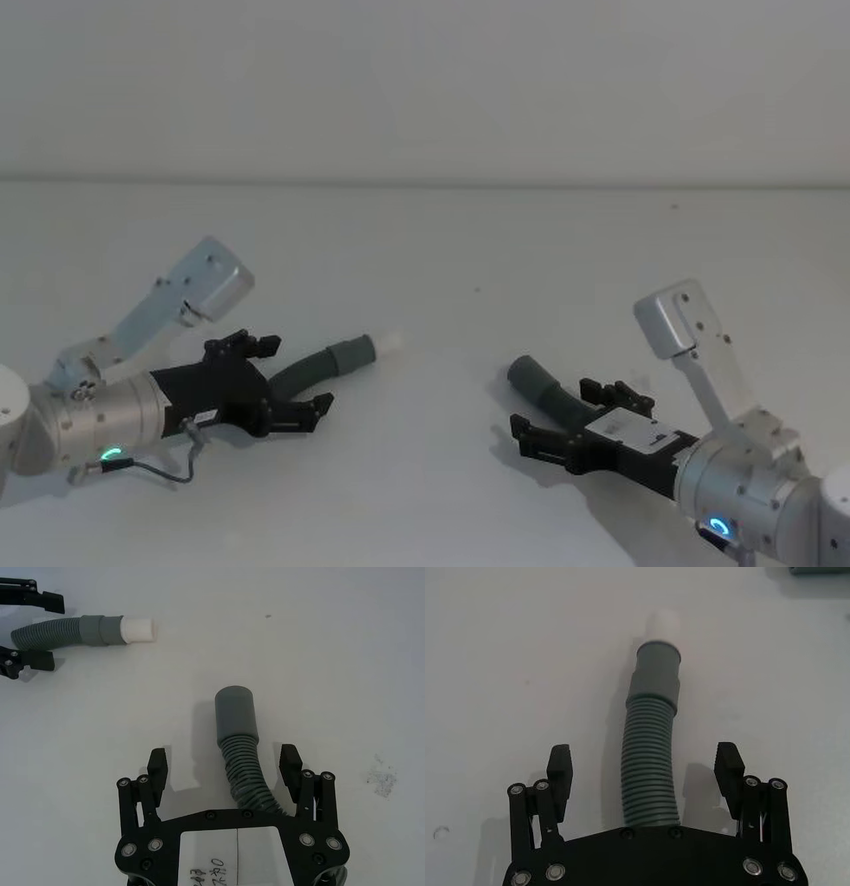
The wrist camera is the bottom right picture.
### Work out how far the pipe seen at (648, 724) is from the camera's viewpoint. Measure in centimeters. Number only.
17.6

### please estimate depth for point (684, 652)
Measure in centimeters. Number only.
24.6

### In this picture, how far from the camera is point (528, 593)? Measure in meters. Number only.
0.296

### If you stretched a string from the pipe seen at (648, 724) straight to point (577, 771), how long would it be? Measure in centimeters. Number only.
6.1

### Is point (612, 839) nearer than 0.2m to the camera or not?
yes

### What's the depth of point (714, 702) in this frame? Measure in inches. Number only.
8.8

